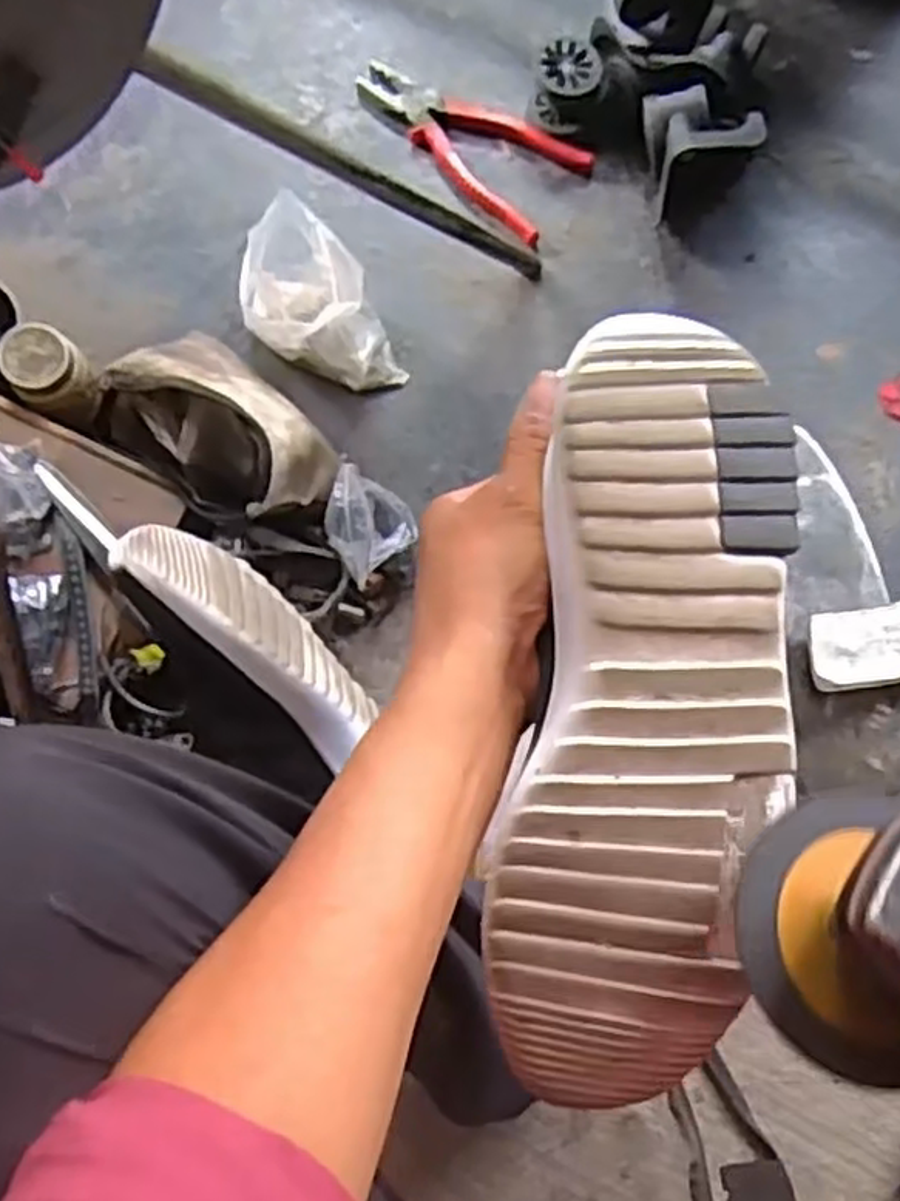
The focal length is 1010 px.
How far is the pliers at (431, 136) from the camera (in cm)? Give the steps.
Edge pixels: (369, 62), (538, 251)
Actual span parallel to the image plane: about 19.3 cm
Span in pixels = sqrt((538 - 369)^2 + (251 - 62)^2) = 254 px
Depth = focal length * actual span / span in pixels = 1010 * 19.3 / 254 = 76.7 cm
